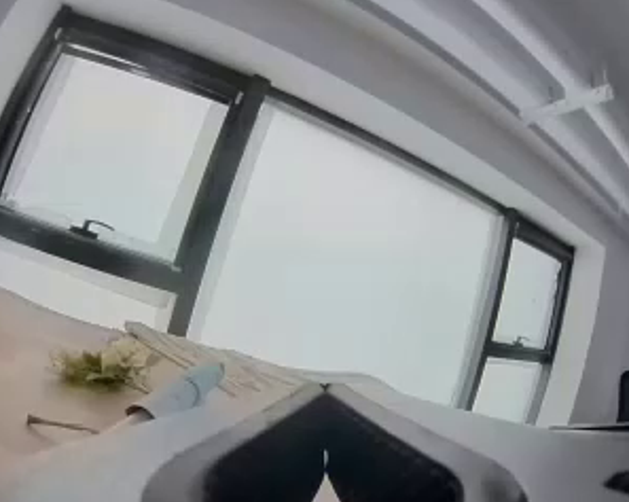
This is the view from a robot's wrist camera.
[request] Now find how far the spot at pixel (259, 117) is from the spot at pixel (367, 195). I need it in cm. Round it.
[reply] About 64 centimeters
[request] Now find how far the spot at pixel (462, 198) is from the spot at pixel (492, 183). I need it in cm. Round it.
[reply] About 21 centimeters
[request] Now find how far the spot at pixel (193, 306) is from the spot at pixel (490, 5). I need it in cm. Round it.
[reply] About 146 centimeters
